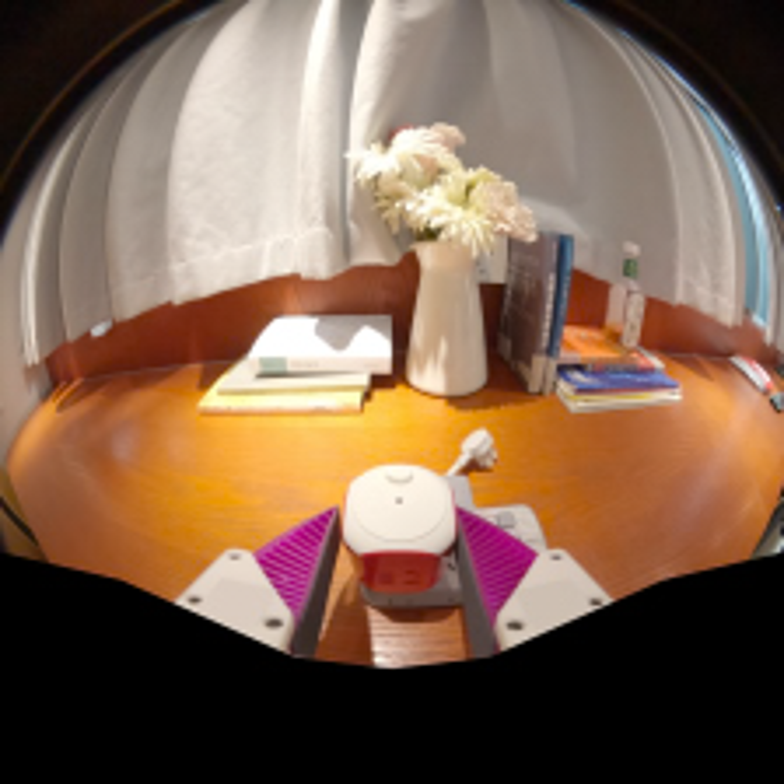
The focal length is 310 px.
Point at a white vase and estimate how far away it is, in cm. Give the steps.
Location: (446, 323)
Endpoints: (414, 318), (481, 318)
Apparent size = 481 - 414 = 67 px
Real size ~ 9.3 cm
Distance from the camera = focal length * real size / apparent size = 310 * 9.3 / 67 = 43.0 cm
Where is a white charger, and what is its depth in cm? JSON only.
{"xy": [400, 502], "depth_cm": 14.9}
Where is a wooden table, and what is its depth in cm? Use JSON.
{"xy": [176, 474], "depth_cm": 31.0}
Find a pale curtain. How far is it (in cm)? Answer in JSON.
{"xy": [211, 176], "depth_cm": 31.9}
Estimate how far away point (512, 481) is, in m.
0.292
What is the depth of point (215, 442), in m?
0.368
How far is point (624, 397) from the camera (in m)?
0.380
